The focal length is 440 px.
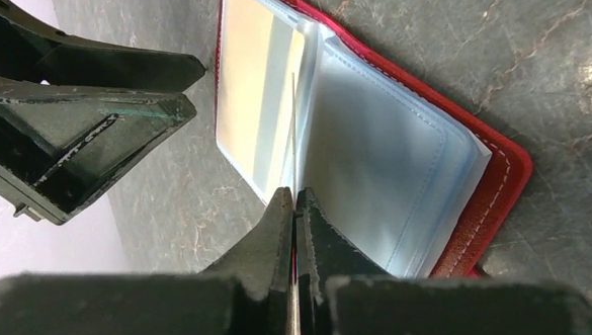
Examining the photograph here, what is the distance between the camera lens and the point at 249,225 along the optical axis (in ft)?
0.860

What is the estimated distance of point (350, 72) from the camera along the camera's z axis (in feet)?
0.454

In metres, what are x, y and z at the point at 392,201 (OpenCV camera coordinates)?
(0.030, 0.011, 0.136)

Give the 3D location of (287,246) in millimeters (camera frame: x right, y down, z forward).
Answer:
(-2, 17, 95)

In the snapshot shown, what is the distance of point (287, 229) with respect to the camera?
0.346ft

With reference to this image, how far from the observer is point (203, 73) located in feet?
0.830

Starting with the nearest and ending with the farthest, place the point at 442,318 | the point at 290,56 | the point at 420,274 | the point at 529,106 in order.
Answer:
the point at 442,318 < the point at 529,106 < the point at 420,274 < the point at 290,56

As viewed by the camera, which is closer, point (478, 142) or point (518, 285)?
point (518, 285)

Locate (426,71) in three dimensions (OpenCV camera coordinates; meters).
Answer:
(0.037, -0.027, 0.123)

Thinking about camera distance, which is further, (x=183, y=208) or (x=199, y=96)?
(x=183, y=208)

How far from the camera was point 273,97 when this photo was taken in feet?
0.590

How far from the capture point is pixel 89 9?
0.505 meters

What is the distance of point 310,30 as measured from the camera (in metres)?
0.151

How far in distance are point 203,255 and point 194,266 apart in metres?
0.041

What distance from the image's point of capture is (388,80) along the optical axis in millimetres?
128

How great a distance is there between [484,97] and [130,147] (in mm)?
163

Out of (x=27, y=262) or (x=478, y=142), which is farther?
(x=27, y=262)

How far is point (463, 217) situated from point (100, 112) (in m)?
0.161

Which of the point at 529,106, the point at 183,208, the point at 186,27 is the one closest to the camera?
the point at 529,106

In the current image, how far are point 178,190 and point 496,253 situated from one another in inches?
11.82

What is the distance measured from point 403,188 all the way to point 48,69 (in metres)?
0.213

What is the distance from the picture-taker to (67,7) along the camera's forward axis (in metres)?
0.646

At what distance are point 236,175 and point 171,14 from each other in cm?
11.6
